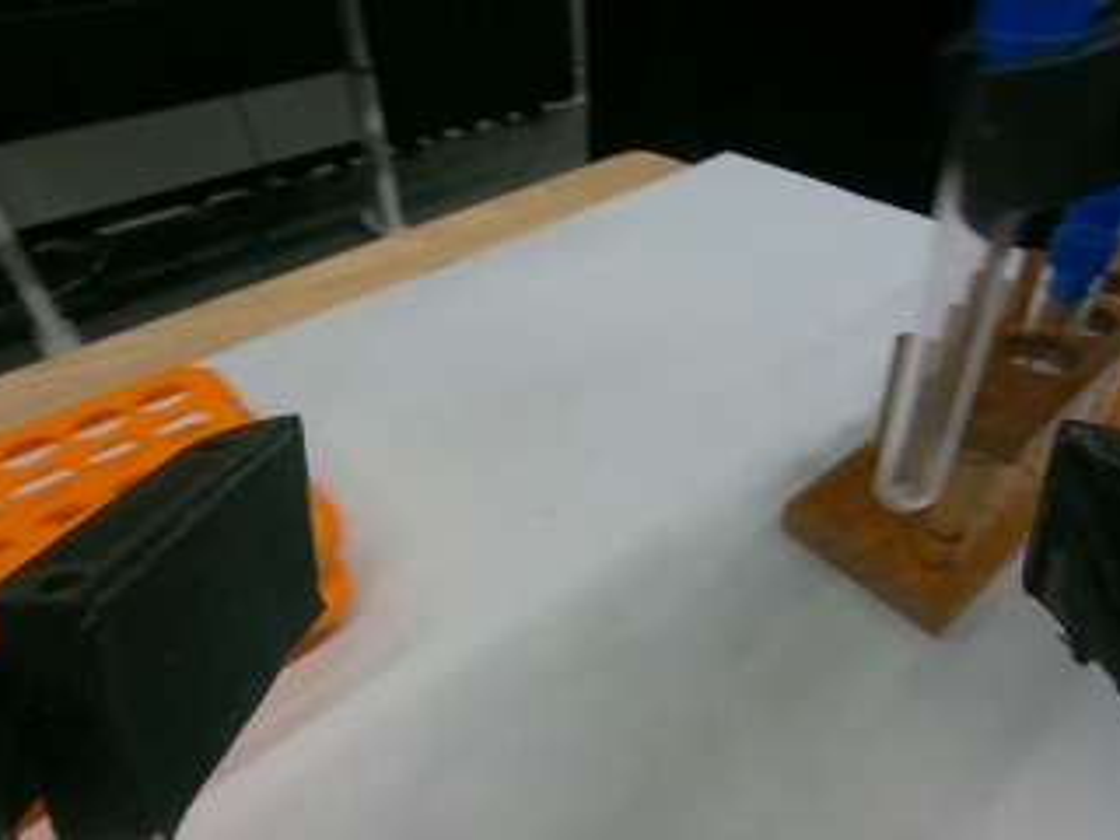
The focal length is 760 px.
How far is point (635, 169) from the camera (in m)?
0.63
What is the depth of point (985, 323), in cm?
14.3
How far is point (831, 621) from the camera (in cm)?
26.0
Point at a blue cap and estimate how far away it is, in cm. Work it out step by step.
Pixel: (1086, 243)
Opposite edges: (1078, 304), (1085, 224)
Size in the image = sqrt((1085 - 1078)^2 + (304 - 224)^2) = 80 px
Real size ≈ 2.3 cm
Depth = focal length * real size / size in the image = 760 * 2.3 / 80 = 21.8 cm
